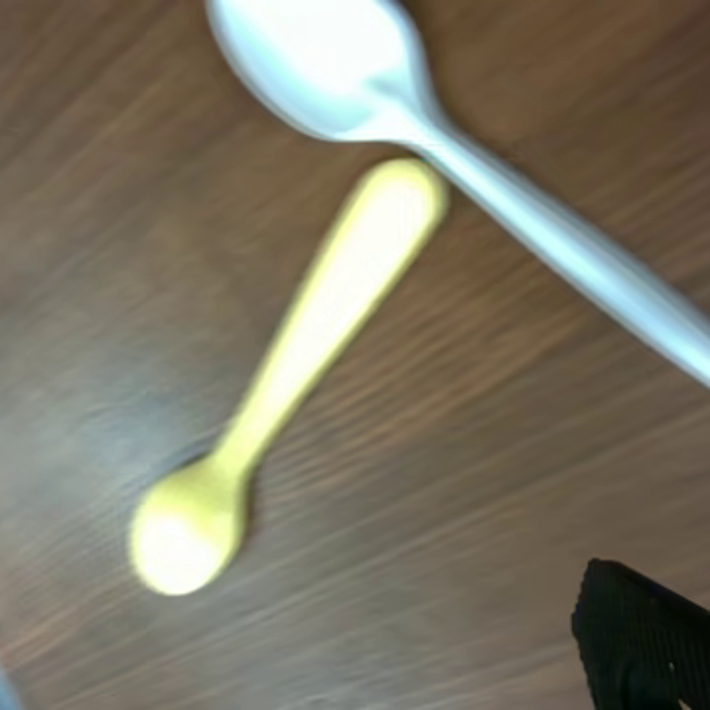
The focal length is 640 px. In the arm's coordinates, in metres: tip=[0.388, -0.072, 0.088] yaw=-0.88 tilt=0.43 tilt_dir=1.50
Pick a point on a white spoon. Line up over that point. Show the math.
White spoon: pixel (326, 60)
Where the gripper would land: (375, 429)
Offset right in the picture ≈ -0.014 m
Offset up in the picture ≈ 0.102 m
Picture right, in the arm's axes = (cos(yaw), sin(yaw)) = (cos(-0.88), sin(-0.88)) = (0.637, -0.771)
Picture up, in the arm's axes = (-sin(yaw), cos(yaw)) = (0.771, 0.637)
Move = offset right · picture right + offset up · picture up = -0.014 · (0.637, -0.771) + 0.102 · (0.771, 0.637) = (0.070, 0.076) m
Goal = tip + move = (0.388, -0.072) + (0.070, 0.076) = (0.458, 0.004) m
Length of the move = √(0.070² + 0.076²) = 0.103 m
Already lined up (within 0.02 m)? 0.103 ≥ 0.02, so no
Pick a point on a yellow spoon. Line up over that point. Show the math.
Yellow spoon: pixel (190, 513)
Where the gripper would land: (375, 429)
Offset right in the picture ≈ -0.055 m
Offset up in the picture ≈ -0.029 m
Picture right, in the arm's axes = (cos(yaw), sin(yaw)) = (cos(-0.88), sin(-0.88)) = (0.637, -0.771)
Picture up, in the arm's axes = (-sin(yaw), cos(yaw)) = (0.771, 0.637)
Move = offset right · picture right + offset up · picture up = -0.055 · (0.637, -0.771) + (-0.029) · (0.771, 0.637) = (-0.057, 0.024) m
Goal = tip + move = (0.388, -0.072) + (-0.057, 0.024) = (0.331, -0.048) m
Length of the move = √((-0.057)² + 0.024²) = 0.062 m
Already lined up (within 0.02 m)? 0.062 ≥ 0.02, so no
